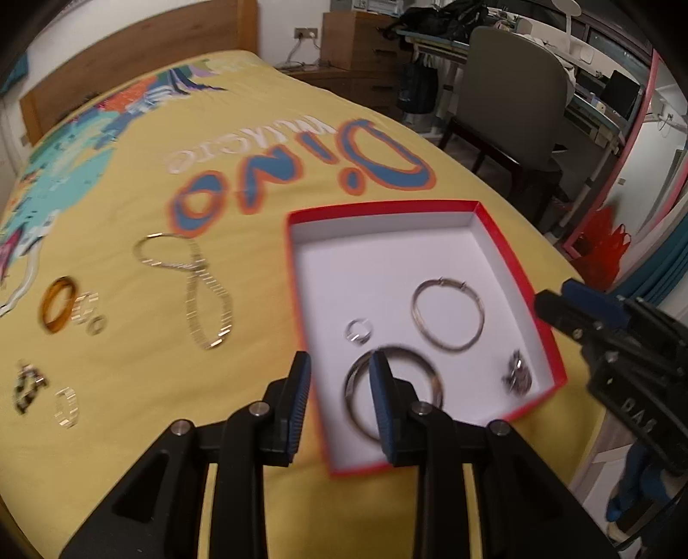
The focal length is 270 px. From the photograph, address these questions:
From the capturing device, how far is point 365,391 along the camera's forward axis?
0.182m

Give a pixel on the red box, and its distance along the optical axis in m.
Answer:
(508, 259), 0.221 m

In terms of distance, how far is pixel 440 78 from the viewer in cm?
119.4

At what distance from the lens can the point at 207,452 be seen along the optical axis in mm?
63

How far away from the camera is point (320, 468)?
5.94 inches

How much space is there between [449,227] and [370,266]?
0.110 m

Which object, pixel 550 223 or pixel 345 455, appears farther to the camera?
pixel 550 223

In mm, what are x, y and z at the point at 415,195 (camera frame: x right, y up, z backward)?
(91, 116, -300)

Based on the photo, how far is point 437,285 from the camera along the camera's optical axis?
235 millimetres

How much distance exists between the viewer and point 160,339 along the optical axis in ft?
0.596

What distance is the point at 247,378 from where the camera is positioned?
178mm

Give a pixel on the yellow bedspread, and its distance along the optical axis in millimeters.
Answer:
(127,181), 301 millimeters

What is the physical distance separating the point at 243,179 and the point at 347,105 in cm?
37.8

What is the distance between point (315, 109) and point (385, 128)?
0.516ft

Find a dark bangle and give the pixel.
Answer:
(350, 388)

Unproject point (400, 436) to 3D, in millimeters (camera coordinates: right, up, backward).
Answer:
(19, -45, -71)

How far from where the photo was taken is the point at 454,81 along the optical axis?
3.947 feet

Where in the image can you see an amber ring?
[57, 305]

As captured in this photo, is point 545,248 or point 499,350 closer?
point 499,350

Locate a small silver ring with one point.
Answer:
[358,332]

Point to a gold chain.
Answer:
[194,278]

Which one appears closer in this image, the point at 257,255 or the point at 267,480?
the point at 267,480

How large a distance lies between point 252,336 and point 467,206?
24.7cm
